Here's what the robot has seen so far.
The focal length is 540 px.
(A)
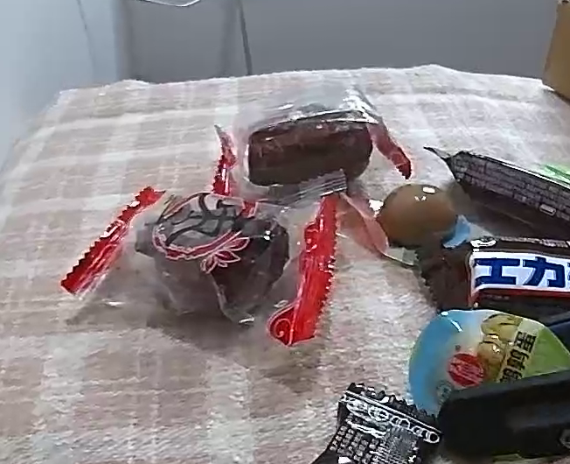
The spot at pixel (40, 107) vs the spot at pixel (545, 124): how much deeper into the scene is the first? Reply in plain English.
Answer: The distance from the camera to the spot at pixel (40, 107) exceeds that to the spot at pixel (545, 124) by 7.3 centimeters.
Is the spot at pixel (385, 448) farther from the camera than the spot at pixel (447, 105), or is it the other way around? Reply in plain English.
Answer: Checking the spot at pixel (385, 448) against the spot at pixel (447, 105), the farther from the camera turns out to be the spot at pixel (447, 105).
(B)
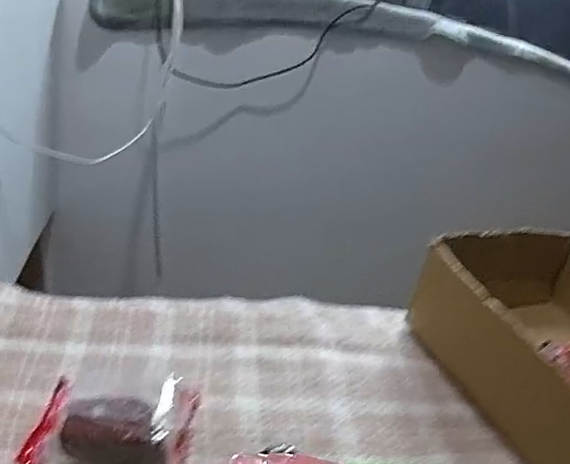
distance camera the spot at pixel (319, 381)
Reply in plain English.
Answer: From the lens, the spot at pixel (319, 381) is about 28.5 centimeters away.
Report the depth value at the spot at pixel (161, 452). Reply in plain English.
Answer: In this image, the depth of the spot at pixel (161, 452) is roughly 20.0 centimeters.
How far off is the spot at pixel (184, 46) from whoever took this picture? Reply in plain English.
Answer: The spot at pixel (184, 46) sits 65.0 centimeters from the camera.
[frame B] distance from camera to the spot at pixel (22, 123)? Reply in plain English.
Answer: The camera is separated from the spot at pixel (22, 123) by 53.1 centimeters.
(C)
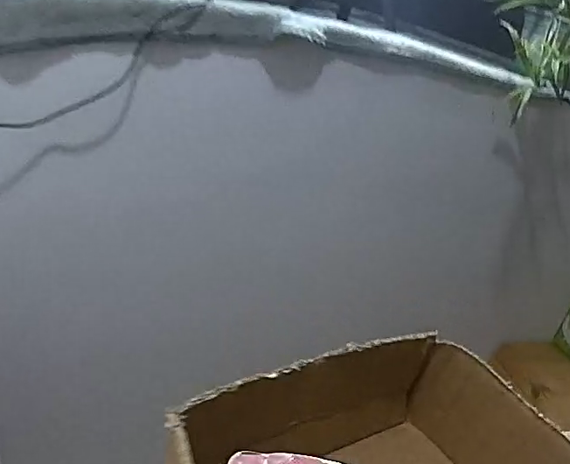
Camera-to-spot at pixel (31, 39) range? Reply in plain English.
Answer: The spot at pixel (31, 39) lies at roughly 47.7 centimeters from the camera.
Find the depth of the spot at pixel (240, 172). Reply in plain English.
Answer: The range from the camera to the spot at pixel (240, 172) is 61.6 centimeters.
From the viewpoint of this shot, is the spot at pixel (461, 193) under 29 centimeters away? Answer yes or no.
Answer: no
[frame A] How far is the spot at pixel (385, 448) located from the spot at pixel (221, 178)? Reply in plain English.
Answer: The distance from the spot at pixel (385, 448) to the spot at pixel (221, 178) is 12.0 centimeters.
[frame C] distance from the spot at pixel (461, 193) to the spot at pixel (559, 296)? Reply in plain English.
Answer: Measured point to point, the spot at pixel (461, 193) and the spot at pixel (559, 296) are 35.0 centimeters apart.
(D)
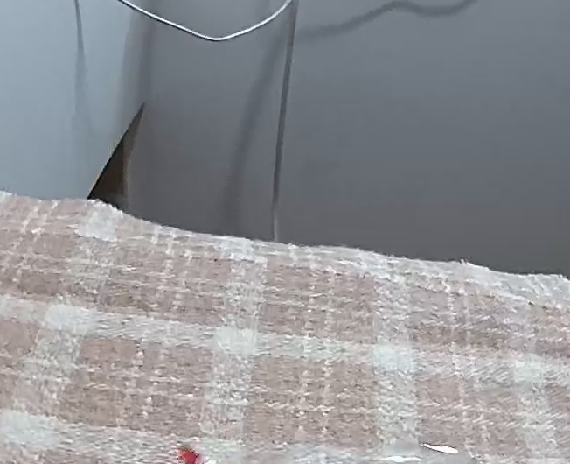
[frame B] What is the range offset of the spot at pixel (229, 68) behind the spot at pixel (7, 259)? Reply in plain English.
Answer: The spot at pixel (229, 68) is more remote from the camera than the spot at pixel (7, 259) by 15.1 centimeters.
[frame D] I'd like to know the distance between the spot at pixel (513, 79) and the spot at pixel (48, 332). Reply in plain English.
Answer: Going straight from the spot at pixel (513, 79) to the spot at pixel (48, 332) covers 56.4 centimeters.
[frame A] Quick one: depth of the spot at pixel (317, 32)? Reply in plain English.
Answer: Measured from the camera, the spot at pixel (317, 32) is 71.1 centimeters away.
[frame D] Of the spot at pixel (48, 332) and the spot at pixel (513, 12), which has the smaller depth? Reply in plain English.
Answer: Looking at the spot at pixel (48, 332) and the spot at pixel (513, 12), what sits nearer the lens is the spot at pixel (48, 332).
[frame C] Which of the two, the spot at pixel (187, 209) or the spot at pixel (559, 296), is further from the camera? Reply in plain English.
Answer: Between the spot at pixel (187, 209) and the spot at pixel (559, 296), the one lying at greater depth is the spot at pixel (559, 296).
